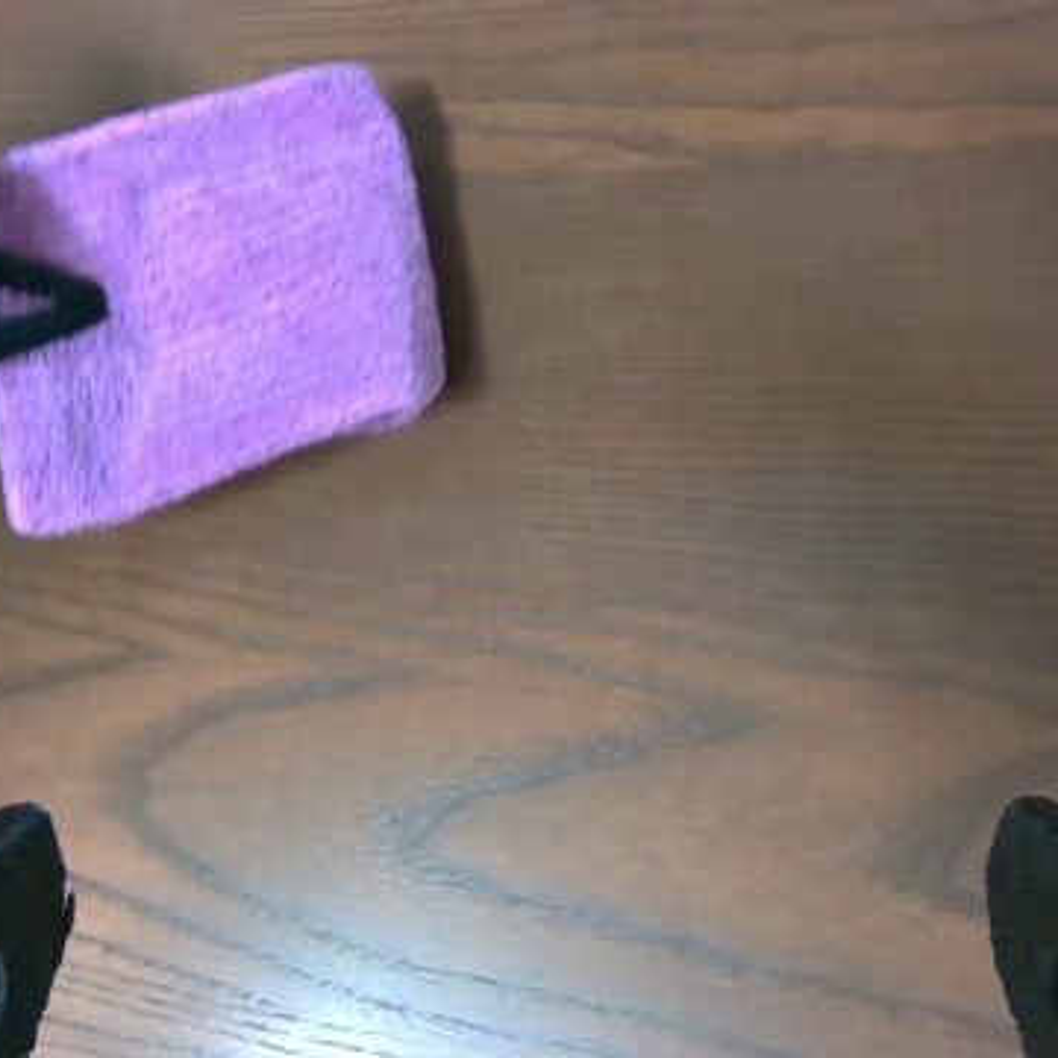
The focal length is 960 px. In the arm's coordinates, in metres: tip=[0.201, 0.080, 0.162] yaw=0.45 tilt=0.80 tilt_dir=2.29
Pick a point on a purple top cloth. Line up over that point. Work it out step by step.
Purple top cloth: pixel (221, 204)
Going straight down, the gripper lands at: (686, 867)
Offset right in the image ~ -0.137 m
Offset up in the image ~ 0.208 m
Image right, in the arm's axes = (cos(yaw), sin(yaw)) = (cos(0.45), sin(0.45)) = (0.900, 0.435)
Image up, in the arm's axes = (-sin(yaw), cos(yaw)) = (-0.435, 0.900)
Move = offset right * image right + offset up * image up = -0.137 * (0.900, 0.435) + 0.208 * (-0.435, 0.900) = (-0.214, 0.128) m
Goal = tip + move = (0.201, 0.080) + (-0.214, 0.128) = (-0.013, 0.208) m
Distance to move = sqrt((-0.214)**2 + 0.128**2) = 0.249 m
Lined up before the move (within 0.02 m)? 0.249 >= 0.02, so no
